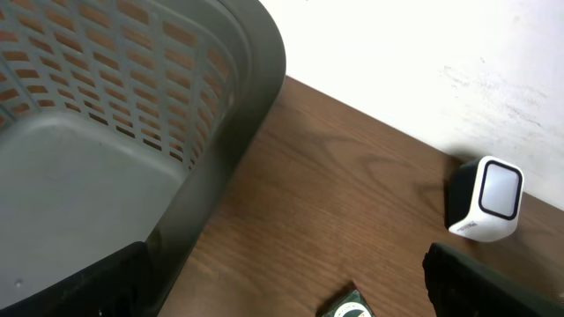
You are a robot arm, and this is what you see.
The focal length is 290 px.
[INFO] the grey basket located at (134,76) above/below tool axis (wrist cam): 2.6 centimeters up
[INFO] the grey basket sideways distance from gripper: 13.8 centimeters left
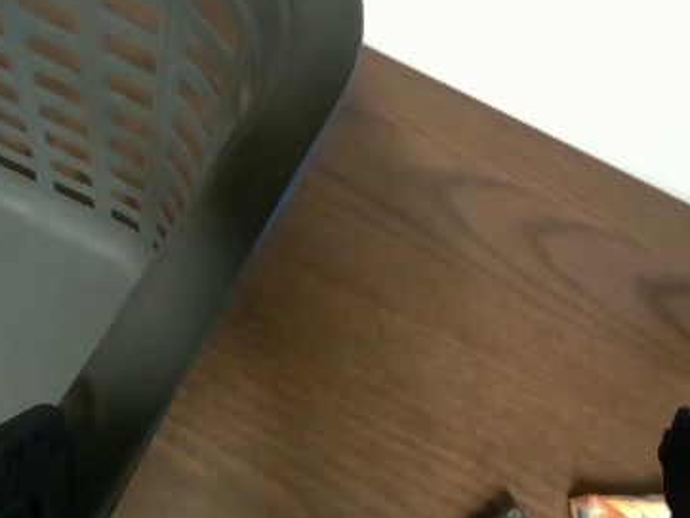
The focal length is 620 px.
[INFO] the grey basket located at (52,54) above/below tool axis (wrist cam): 2.2 centimeters up
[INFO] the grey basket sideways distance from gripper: 13.1 centimeters left
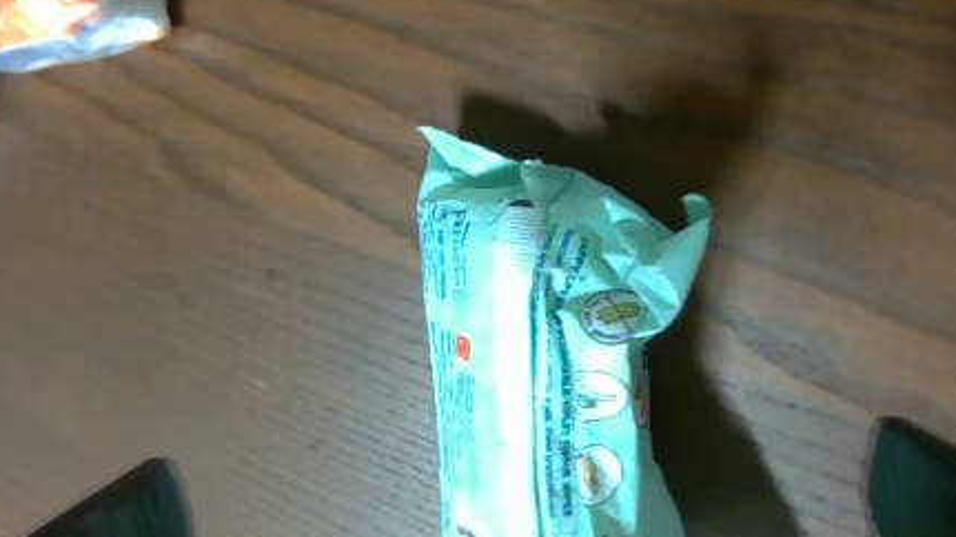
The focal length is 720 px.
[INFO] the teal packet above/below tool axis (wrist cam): 1.0 centimeters up
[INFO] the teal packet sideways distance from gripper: 1.0 centimeters right
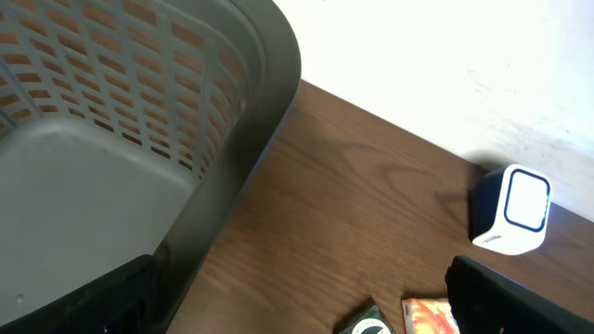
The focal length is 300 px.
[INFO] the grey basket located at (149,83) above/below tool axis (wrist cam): 2.3 centimeters up
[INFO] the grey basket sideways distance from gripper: 12.9 centimeters left
